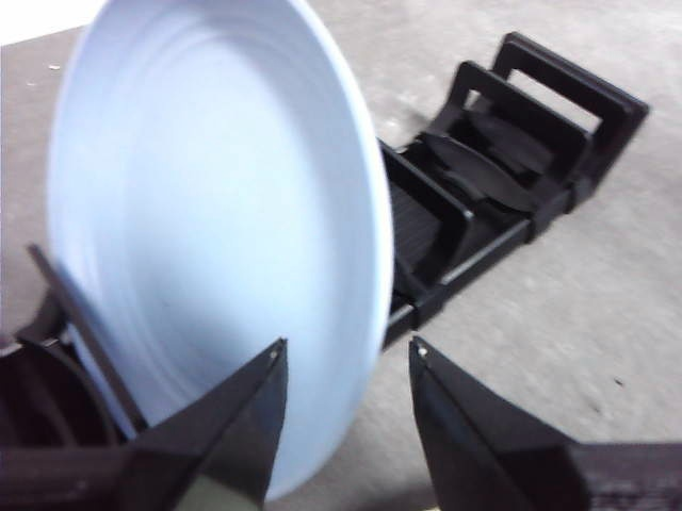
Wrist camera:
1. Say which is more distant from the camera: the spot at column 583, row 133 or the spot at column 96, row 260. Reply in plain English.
I'd go with the spot at column 583, row 133.
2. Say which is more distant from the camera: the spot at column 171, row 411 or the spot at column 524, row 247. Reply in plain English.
I'd go with the spot at column 524, row 247.
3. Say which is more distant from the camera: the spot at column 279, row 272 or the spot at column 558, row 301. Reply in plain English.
I'd go with the spot at column 558, row 301.
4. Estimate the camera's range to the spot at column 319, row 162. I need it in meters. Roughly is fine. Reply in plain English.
Roughly 0.16 m from the viewpoint.
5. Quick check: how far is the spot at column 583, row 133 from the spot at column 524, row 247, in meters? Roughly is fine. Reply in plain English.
approx 0.08 m
